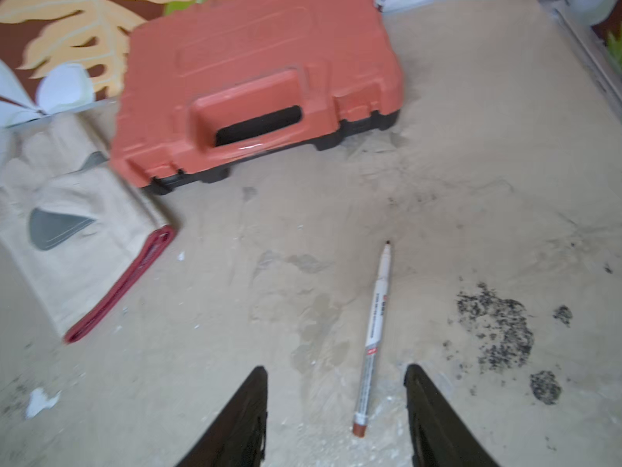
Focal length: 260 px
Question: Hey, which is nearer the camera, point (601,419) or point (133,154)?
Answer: point (601,419)

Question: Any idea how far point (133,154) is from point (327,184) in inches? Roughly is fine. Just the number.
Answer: 7

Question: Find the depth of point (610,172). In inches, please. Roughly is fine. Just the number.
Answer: 8

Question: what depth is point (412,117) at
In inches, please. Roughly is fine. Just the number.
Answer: 10

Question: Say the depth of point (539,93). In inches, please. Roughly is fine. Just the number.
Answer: 9

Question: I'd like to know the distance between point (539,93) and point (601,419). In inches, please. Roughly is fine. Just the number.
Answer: 10

